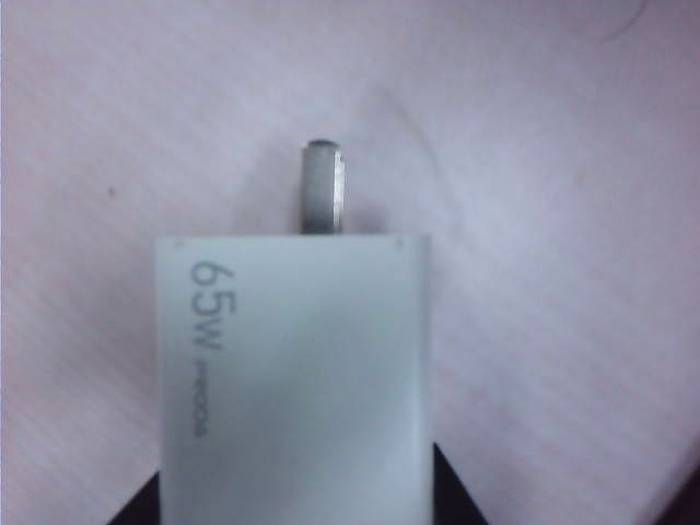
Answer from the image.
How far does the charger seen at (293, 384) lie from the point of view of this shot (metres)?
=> 0.071 metres
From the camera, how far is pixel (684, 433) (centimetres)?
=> 11.0 centimetres
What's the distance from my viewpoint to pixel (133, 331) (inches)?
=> 4.7 inches
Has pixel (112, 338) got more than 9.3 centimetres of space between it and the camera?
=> Yes
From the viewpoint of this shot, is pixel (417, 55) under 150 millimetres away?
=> Yes
